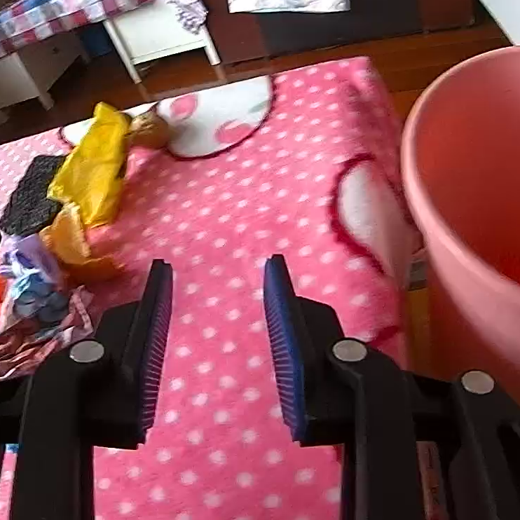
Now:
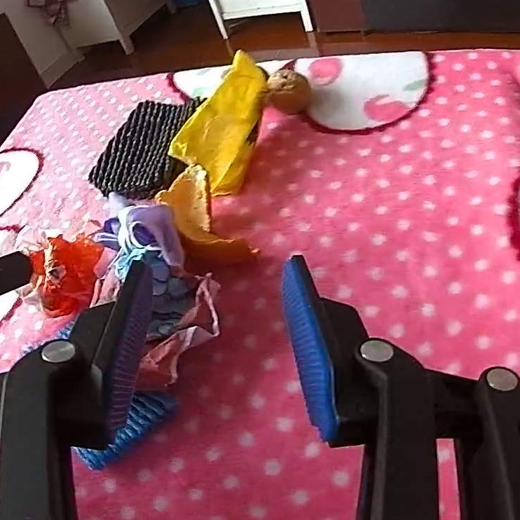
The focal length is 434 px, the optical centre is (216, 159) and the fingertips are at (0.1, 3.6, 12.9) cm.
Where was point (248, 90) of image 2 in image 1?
[112, 135]
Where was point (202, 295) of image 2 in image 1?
[74, 304]
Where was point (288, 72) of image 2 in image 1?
[149, 114]
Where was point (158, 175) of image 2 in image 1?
[47, 216]
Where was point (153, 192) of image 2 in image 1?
[40, 229]
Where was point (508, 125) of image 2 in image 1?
[338, 127]
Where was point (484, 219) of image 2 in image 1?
[309, 212]
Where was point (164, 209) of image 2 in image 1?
[40, 240]
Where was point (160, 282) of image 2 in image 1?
[43, 296]
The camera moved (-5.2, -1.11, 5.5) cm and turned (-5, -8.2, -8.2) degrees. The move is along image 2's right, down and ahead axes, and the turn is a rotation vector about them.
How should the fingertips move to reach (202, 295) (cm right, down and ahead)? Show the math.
In image 1: (74, 304)
Lens distortion: too large to triangulate
Estimated depth ≈ 19.6 cm
Right of the camera ≈ -0.7 cm
Down from the camera ≈ 6.4 cm
Offset = (right, down, depth) - fingertips = (-0.7, 6.4, 19.6) - (0.1, 3.6, 12.9) = (-0.8, 2.8, 6.7) cm
Is that point where the fingertips would close? no
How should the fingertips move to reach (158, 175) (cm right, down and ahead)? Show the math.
In image 1: (47, 216)
Lens distortion: too large to triangulate
Estimated depth ≈ 29.3 cm
Right of the camera = (x - centre x) * depth / focal length = (158 - 216) * 29.3 / 434 = -3.9 cm
Down from the camera = (y - centre y) * depth / focal length = (175 - 159) * 29.3 / 434 = 1.1 cm
Offset = (right, down, depth) - fingertips = (-3.9, 1.1, 29.3) - (0.1, 3.6, 12.9) = (-4.0, -2.5, 16.4) cm
Is that point where the fingertips would close? no
